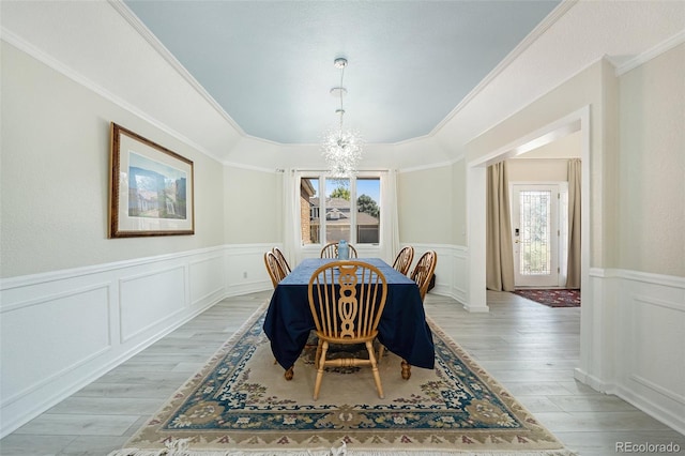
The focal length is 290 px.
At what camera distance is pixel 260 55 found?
8.00 ft

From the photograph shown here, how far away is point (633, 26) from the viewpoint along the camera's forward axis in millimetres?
1816

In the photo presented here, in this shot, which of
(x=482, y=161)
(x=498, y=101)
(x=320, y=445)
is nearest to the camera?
(x=320, y=445)

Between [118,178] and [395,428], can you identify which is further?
[118,178]

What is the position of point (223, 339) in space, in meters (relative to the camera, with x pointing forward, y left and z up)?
(2.98, 1.25, -1.17)

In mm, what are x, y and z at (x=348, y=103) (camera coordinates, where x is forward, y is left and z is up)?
(3395, -70, 1485)

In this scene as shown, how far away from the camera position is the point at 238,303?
4383 mm

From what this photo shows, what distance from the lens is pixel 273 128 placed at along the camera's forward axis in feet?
13.9

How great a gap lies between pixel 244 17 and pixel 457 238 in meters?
3.96

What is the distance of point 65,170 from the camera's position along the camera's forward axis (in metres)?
2.05

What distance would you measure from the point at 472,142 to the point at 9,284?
466 centimetres

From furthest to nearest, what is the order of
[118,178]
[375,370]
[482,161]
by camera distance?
1. [482,161]
2. [118,178]
3. [375,370]

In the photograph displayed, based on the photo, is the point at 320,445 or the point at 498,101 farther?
the point at 498,101

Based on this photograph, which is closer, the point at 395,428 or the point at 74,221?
the point at 395,428

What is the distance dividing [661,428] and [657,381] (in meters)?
0.28

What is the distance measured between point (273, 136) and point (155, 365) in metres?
3.44

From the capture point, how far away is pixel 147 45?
228cm

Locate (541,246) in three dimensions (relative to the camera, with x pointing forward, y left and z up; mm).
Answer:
(5531, -3853, -364)

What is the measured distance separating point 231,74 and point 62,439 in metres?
2.95

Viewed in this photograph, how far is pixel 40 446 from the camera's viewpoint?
5.01 feet

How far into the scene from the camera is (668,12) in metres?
1.69

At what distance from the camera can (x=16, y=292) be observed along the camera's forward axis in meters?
1.73

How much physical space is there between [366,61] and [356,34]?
1.19ft
